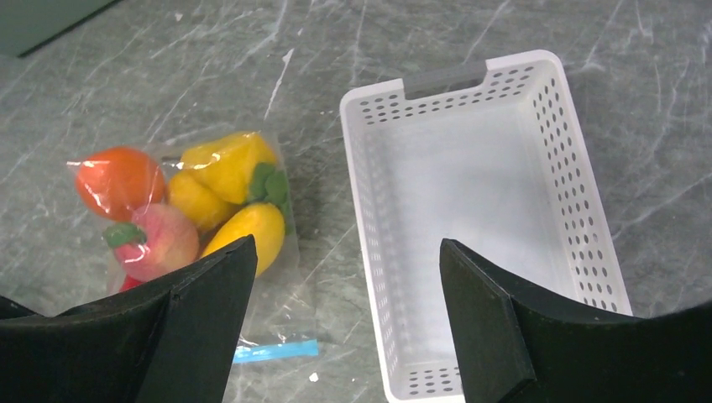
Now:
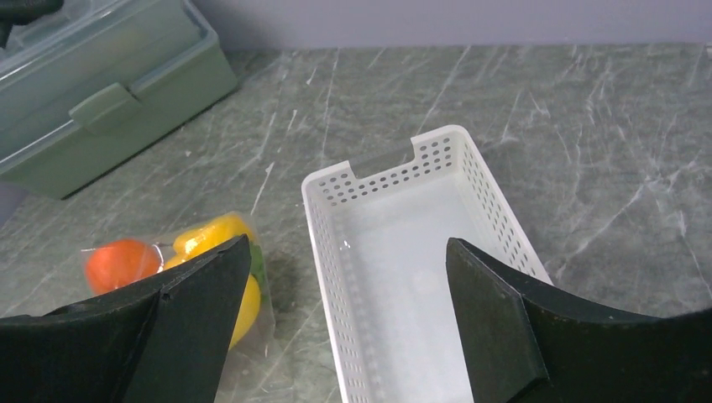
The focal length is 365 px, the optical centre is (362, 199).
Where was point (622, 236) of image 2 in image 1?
[691, 211]
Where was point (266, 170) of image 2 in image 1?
[283, 59]
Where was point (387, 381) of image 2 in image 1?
[413, 324]
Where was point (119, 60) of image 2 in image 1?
out of view
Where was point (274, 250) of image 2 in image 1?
[295, 166]
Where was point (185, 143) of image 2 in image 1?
[174, 1]
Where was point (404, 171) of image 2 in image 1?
[463, 97]
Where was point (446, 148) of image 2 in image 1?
[523, 76]
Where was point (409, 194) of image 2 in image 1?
[461, 120]
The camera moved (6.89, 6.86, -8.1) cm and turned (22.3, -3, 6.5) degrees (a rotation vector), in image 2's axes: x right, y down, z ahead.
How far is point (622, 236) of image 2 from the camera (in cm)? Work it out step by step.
In image 1: (691, 211)
Lens distortion: small
With the camera's turn undone = (691, 211) rotated by (-22.3, 3, -6.5) degrees = (762, 322)
Parallax in x = 762 - 622 = 140 px
Pixels from centre = 762 - 362 = 400 px
Depth = (focal length * move right - pixels from centre * move ahead) / parallax = (365 * 6.89 - 400 * (-8.1)) / 140 = (2514.85 - (-3240)) / 140 = 5754.85 / 140 = 41.1 cm
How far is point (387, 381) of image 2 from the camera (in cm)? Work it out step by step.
In image 1: (413, 324)
Lens distortion: small
With the camera's turn undone = (413, 324) rotated by (-22.3, 3, -6.5) degrees = (476, 510)
Parallax in y = 510 - 381 = 129 px
Pixels from centre = 510 - 199 = 311 px
Depth = (focal length * move down - pixels from centre * move ahead) / parallax = (365 * 6.86 - 311 * (-8.1)) / 129 = (2503.9 - (-2519.1)) / 129 = 5023 / 129 = 38.9 cm
